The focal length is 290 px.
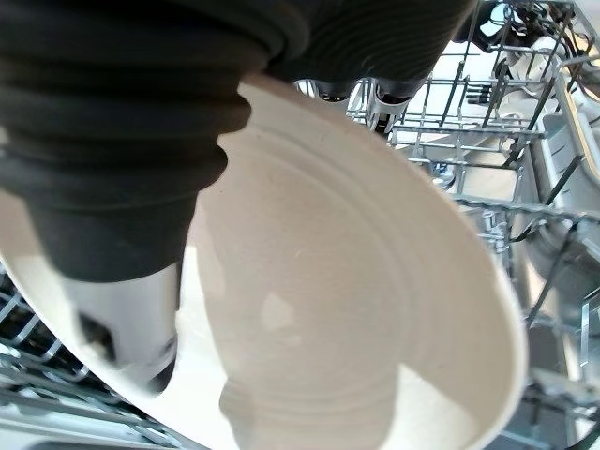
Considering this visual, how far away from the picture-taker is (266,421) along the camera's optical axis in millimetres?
170

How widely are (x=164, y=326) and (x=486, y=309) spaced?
8.3cm

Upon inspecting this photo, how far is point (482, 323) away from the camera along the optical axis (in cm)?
7.5

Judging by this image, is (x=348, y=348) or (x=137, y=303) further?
(x=348, y=348)

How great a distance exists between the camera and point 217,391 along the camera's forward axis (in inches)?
6.95

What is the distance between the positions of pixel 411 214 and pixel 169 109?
5.3 cm

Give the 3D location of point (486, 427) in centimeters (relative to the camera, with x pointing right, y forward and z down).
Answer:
(5.9, 8.8, 5.6)

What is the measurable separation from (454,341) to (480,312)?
0.01 metres

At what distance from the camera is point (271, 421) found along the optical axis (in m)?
0.17

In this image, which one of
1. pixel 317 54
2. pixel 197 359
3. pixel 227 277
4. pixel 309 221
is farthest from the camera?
pixel 197 359

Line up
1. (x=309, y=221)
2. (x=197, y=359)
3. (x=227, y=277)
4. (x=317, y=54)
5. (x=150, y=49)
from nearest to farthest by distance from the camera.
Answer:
(x=150, y=49), (x=317, y=54), (x=309, y=221), (x=227, y=277), (x=197, y=359)

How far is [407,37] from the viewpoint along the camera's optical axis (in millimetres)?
68

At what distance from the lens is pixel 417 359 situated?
97mm

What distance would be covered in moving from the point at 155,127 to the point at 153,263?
0.101 ft

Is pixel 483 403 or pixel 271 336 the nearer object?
pixel 483 403

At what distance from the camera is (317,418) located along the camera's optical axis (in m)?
0.16

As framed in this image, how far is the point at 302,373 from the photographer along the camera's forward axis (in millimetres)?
156

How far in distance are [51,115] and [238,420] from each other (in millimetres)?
181

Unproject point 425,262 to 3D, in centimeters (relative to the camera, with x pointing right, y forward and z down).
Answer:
(3.5, 7.4, 0.6)

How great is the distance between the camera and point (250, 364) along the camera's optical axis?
0.534 feet

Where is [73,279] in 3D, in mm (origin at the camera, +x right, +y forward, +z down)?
(-46, 65, 9)

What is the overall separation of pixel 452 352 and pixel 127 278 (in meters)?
0.09

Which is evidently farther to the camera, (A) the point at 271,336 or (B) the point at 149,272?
(A) the point at 271,336
